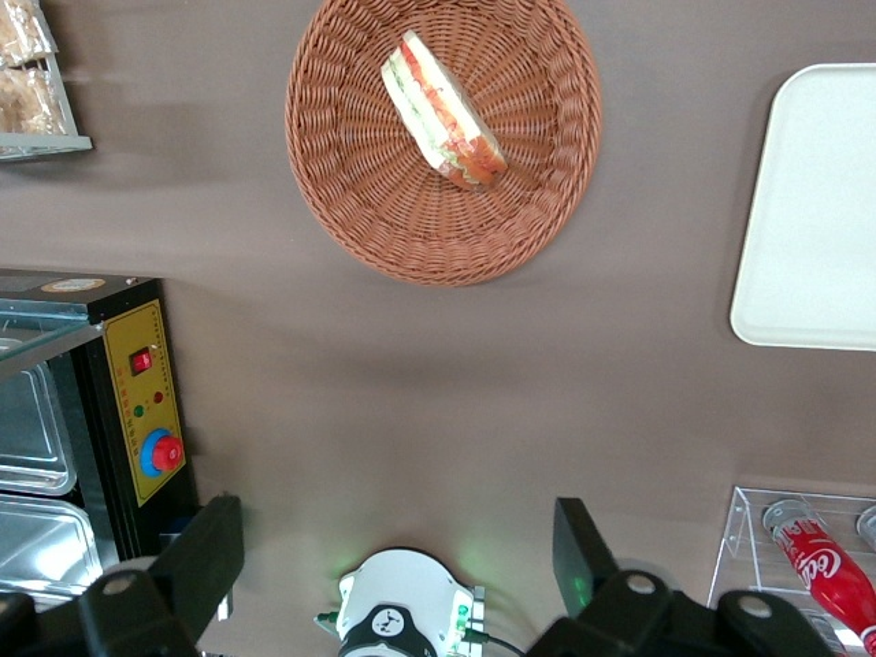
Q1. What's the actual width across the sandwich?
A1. ~0.051 meters

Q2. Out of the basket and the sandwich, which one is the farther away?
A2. The basket

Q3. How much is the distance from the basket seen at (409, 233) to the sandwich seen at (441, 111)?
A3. ~0.153 meters

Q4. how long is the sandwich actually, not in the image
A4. ~0.146 meters

